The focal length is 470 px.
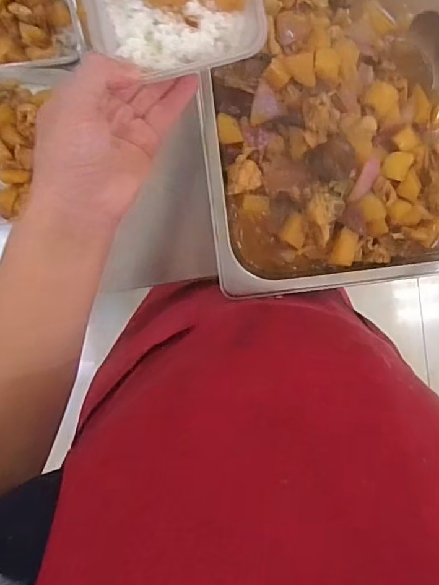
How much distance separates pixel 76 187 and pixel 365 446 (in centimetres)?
24.5

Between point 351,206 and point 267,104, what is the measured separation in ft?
0.429

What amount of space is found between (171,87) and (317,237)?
19.8 centimetres

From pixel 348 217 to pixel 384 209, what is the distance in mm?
38

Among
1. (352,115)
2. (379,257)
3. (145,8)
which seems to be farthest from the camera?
(379,257)

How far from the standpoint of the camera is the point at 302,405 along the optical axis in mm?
307

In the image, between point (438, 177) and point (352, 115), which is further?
point (438, 177)

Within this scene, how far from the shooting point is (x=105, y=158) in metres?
0.335

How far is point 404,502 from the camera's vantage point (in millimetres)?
239

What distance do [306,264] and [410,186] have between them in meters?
0.137

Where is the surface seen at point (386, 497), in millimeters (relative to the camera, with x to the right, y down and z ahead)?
(89, 106, 243)

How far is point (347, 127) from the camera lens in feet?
1.421

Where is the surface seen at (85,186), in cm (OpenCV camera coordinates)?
(-8.5, -7.3, 33.3)

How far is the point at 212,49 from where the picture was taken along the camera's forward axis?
13.23 inches

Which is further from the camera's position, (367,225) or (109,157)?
(367,225)

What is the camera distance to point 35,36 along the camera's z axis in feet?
1.758

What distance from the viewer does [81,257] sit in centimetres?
35.5

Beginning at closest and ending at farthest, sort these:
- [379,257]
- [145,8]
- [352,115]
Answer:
[145,8], [352,115], [379,257]

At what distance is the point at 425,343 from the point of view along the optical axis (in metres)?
1.418

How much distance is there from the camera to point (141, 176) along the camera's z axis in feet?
1.191

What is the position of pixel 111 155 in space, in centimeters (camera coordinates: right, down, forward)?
(-7.0, -9.5, 33.7)

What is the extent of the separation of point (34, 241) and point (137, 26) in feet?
0.535
